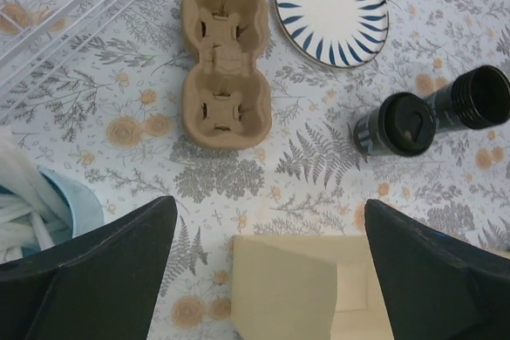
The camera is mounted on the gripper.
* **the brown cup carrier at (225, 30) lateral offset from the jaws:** 0.064 metres left.
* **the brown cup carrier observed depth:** 0.458 metres.
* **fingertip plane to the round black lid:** 0.247 metres.
